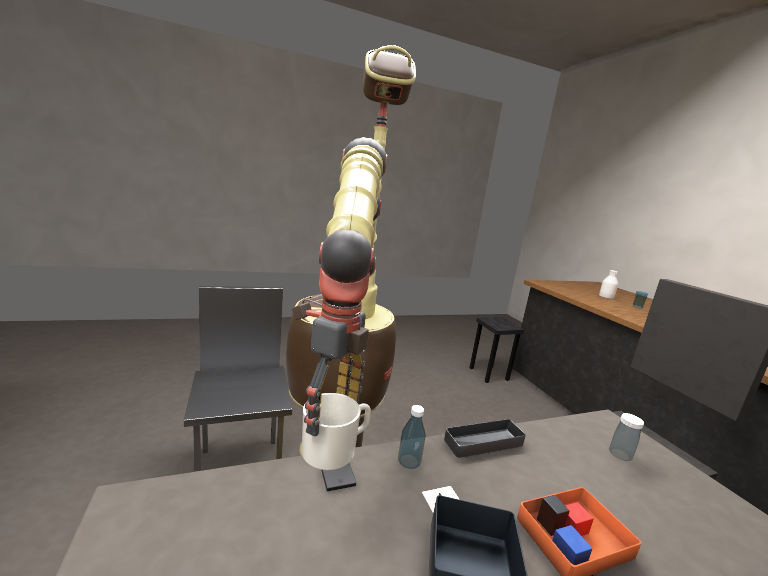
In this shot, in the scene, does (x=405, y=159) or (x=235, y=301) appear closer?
(x=235, y=301)

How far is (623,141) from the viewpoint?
11.841 ft

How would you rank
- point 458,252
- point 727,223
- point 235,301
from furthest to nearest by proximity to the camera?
point 458,252, point 727,223, point 235,301

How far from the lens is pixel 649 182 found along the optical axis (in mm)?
3372

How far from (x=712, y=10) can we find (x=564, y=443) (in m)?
3.619

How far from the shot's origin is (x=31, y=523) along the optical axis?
153.1 cm

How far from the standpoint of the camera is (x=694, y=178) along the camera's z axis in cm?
303.6

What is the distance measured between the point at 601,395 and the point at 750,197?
185.3 cm

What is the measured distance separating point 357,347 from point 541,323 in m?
2.921

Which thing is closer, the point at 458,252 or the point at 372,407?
the point at 372,407

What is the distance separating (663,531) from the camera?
948 millimetres

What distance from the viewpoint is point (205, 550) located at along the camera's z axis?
0.762m

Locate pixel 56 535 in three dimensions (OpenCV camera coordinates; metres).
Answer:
(-1.346, 1.017, 1.496)

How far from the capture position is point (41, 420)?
82.91 inches

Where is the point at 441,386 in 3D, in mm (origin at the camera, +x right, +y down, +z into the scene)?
(477, 816, 3017)

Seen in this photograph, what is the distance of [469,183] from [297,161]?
303.3cm

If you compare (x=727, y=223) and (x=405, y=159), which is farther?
(x=405, y=159)

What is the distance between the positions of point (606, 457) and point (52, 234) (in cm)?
623.9

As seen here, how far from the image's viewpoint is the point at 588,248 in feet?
12.986

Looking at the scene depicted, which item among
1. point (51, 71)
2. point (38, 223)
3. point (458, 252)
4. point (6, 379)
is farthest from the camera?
point (458, 252)

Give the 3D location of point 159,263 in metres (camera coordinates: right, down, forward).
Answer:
(-3.218, -0.351, 5.217)

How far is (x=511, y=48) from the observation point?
3946 millimetres

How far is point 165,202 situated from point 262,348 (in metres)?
4.128
